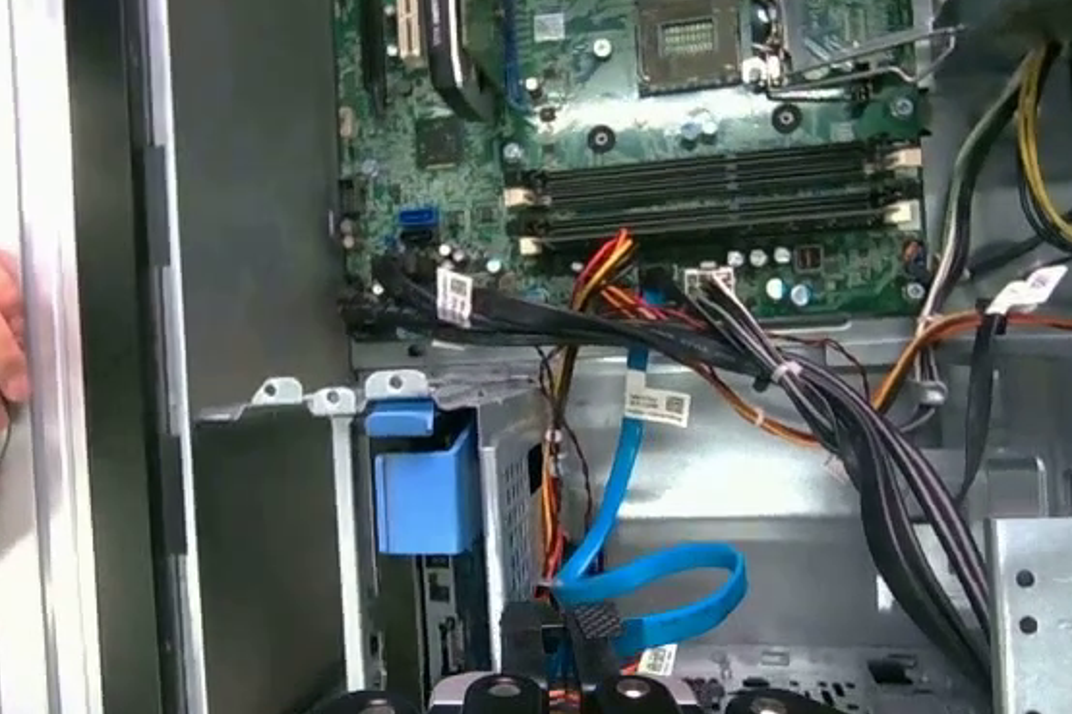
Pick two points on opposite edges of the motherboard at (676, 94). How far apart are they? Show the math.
Actual size ≈ 24.6 cm
Edge pixels: (339, 94), (925, 94)
Size in pixels = 925 - 339 = 586 px
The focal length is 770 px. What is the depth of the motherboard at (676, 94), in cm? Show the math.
Depth = focal length × actual size / size in pixels = 770 × 24.6 / 586 = 32.3 cm
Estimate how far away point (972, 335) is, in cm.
26.1
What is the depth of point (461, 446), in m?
0.20
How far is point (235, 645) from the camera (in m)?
0.23
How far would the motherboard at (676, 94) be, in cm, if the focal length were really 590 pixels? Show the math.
Depth = focal length × actual size / size in pixels = 590 × 24.6 / 586 = 24.8 cm
